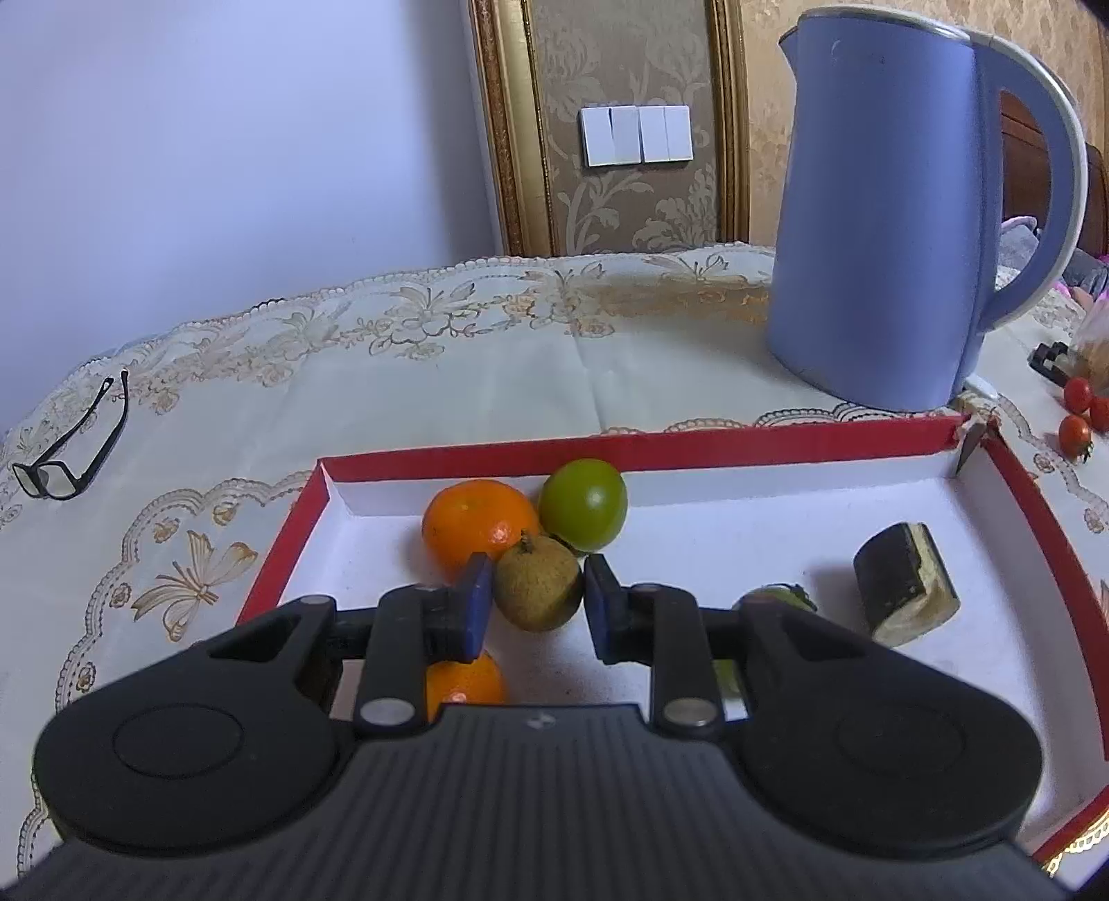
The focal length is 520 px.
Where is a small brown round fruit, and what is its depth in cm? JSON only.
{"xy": [537, 576], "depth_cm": 13.5}
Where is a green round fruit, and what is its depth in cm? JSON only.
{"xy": [583, 502], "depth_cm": 18.8}
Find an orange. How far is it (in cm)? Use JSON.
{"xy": [479, 514], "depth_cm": 18.1}
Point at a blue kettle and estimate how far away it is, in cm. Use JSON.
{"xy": [884, 299], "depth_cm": 22.6}
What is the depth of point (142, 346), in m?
0.49
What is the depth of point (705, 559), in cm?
19.2
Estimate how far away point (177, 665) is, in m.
0.06
